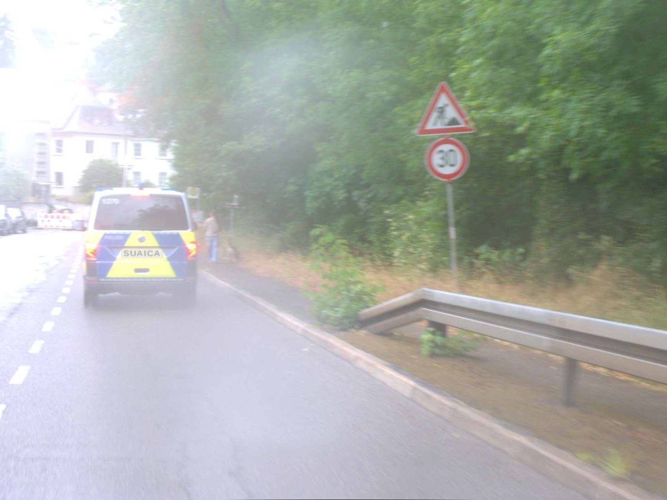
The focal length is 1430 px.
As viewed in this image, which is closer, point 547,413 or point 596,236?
point 547,413

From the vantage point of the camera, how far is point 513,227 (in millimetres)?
22713

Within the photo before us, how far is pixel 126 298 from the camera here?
22.4 m

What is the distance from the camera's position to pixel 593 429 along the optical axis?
9225 millimetres

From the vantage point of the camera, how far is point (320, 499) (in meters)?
7.73

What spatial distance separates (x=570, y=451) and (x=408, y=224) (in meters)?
20.7

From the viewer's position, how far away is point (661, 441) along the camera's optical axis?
8.67 metres

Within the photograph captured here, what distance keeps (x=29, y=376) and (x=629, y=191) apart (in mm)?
8123

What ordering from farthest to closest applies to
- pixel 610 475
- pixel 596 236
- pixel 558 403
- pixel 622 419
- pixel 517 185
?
pixel 517 185, pixel 596 236, pixel 558 403, pixel 622 419, pixel 610 475

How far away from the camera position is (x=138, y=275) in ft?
73.6

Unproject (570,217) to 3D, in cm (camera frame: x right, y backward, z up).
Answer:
(342, -2064, 46)

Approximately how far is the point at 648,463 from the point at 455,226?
14238 millimetres

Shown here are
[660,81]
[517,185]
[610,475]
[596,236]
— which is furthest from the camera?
[517,185]

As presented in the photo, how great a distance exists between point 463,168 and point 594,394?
9.08 meters

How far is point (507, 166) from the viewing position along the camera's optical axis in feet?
72.8

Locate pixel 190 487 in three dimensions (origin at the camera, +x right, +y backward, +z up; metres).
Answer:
(-0.82, -8.14, -1.34)

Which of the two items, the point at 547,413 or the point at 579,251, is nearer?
the point at 547,413

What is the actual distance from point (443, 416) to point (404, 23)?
1571cm

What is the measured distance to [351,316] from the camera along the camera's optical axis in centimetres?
1739

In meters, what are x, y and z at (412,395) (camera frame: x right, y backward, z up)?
(0.67, -12.05, -1.22)

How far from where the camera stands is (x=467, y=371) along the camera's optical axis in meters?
12.8

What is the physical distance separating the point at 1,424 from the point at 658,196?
32.9ft

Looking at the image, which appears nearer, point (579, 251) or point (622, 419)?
point (622, 419)
